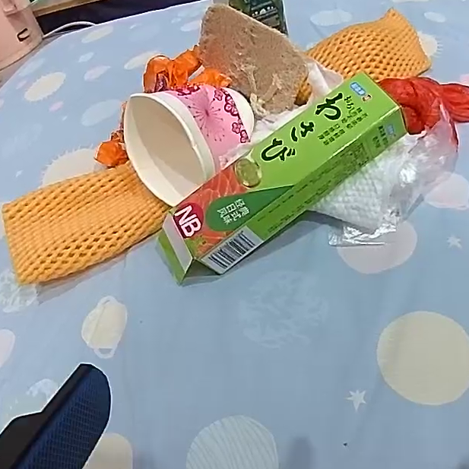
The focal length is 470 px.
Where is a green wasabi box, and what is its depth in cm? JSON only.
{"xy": [288, 174], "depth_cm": 26.4}
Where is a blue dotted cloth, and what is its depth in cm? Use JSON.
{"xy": [220, 341], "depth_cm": 25.2}
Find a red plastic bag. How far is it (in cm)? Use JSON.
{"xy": [439, 102], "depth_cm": 30.3}
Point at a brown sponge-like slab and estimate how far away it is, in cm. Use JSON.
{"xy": [250, 60], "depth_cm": 35.4}
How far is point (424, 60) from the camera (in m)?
0.38
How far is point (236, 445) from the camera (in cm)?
21.0
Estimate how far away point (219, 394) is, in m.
0.23
